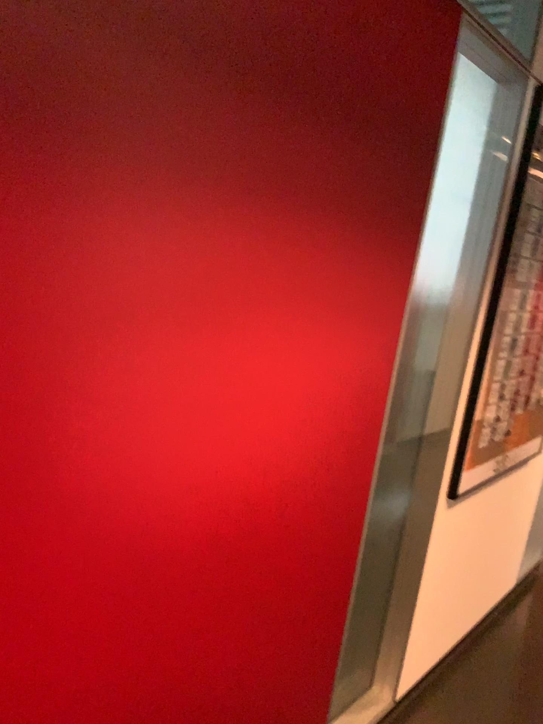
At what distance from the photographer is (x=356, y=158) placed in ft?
3.96

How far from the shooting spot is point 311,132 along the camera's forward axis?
108 centimetres

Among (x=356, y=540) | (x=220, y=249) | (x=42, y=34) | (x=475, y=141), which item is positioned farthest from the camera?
(x=475, y=141)

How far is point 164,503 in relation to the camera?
1021 millimetres

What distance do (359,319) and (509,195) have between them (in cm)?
80

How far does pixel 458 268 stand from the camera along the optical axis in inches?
72.8

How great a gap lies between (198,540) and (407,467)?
1058 mm

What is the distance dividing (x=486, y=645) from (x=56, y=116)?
9.11ft

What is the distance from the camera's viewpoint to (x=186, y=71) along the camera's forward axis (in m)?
0.85

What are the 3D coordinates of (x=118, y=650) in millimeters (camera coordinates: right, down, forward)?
(-256, 501, 1018)

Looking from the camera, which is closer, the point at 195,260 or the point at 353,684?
the point at 195,260

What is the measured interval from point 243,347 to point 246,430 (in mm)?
166

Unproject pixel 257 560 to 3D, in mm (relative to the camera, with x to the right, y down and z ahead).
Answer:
(-28, 437, 1279)

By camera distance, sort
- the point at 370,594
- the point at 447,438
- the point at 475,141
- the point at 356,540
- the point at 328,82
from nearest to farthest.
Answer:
the point at 328,82, the point at 356,540, the point at 475,141, the point at 447,438, the point at 370,594

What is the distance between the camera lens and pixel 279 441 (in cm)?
123

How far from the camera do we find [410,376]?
6.50 ft

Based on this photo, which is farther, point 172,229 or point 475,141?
point 475,141

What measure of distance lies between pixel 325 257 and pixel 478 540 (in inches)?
69.9

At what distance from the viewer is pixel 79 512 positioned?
89 centimetres

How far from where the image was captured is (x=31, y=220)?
73 centimetres

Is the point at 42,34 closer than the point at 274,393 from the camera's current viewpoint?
Yes

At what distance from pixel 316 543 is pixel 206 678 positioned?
387 millimetres

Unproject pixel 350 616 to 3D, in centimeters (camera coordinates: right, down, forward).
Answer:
(28, 93, 213)
